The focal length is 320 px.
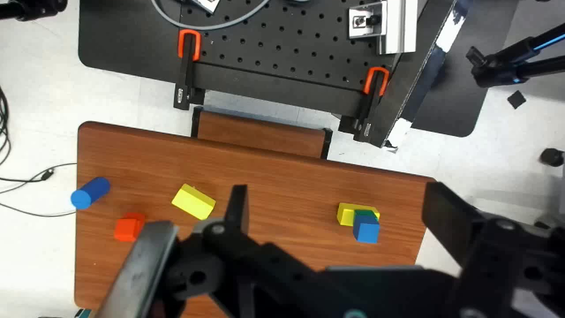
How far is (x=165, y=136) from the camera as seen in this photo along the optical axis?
0.518m

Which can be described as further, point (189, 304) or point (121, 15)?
point (189, 304)

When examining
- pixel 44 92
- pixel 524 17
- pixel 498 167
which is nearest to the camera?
pixel 524 17

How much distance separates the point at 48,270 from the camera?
146.0 centimetres

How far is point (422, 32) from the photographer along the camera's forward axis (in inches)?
18.07

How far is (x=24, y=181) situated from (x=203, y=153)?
4.082ft

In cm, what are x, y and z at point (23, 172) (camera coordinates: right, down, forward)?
(-106.2, 5.2, 132.6)

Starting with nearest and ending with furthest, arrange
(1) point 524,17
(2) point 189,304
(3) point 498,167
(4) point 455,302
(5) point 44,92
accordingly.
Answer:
(4) point 455,302
(2) point 189,304
(1) point 524,17
(5) point 44,92
(3) point 498,167

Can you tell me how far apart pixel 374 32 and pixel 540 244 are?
41.0 cm

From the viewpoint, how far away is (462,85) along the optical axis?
1.635ft

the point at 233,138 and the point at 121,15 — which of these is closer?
the point at 121,15

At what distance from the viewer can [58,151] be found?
1.297m

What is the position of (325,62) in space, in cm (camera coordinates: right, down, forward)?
(6.2, -14.5, 47.9)

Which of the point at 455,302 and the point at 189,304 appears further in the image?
the point at 189,304

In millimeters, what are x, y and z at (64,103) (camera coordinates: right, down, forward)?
(-839, -217, 1241)

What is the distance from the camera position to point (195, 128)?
47.87 inches

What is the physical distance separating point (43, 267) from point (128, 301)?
1.781 m

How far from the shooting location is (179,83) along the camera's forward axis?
0.458 metres

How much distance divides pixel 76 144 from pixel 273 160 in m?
1.115

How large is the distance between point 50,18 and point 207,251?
1.439 m

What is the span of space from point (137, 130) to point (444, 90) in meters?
0.484

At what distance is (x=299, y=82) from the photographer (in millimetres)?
487

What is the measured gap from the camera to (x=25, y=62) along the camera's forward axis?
1.201 metres
